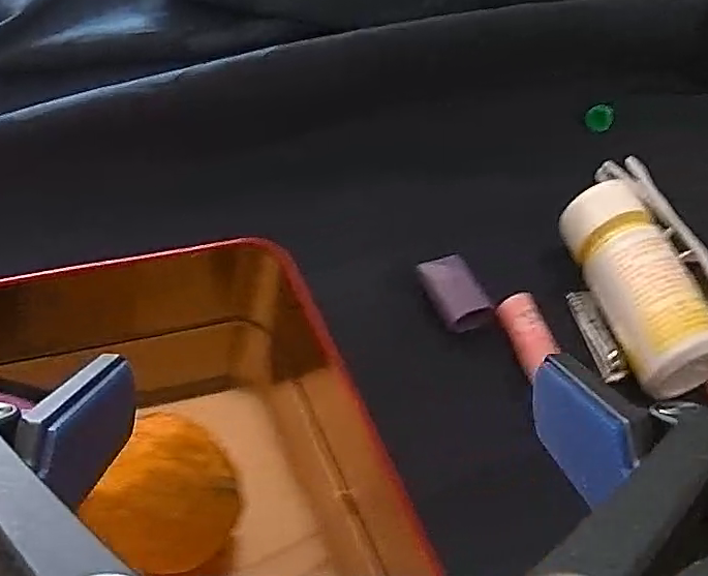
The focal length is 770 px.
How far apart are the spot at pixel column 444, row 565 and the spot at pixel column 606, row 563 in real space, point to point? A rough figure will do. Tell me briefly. ~9 inches
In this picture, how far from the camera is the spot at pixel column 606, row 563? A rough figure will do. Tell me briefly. 3 inches or so.
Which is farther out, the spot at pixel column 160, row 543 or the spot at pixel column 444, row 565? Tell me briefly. I think the spot at pixel column 444, row 565.
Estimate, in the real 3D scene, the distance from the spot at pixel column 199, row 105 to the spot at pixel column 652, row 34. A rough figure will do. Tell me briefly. 12 inches
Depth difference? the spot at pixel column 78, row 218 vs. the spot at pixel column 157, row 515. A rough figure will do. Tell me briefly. The spot at pixel column 78, row 218 sits 5 inches further back.
